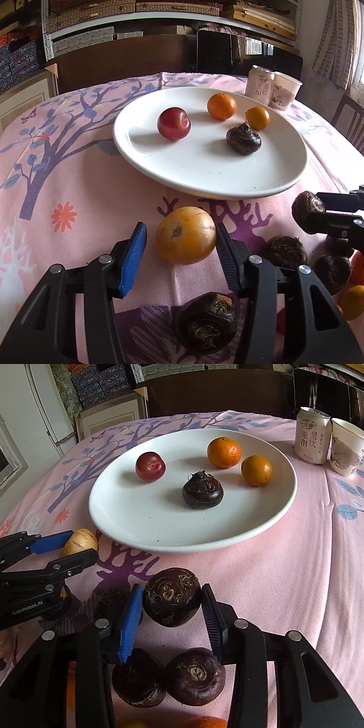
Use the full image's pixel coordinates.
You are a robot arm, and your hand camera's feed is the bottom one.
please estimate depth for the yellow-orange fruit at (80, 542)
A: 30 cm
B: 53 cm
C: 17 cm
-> C
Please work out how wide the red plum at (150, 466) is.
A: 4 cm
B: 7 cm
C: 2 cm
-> A
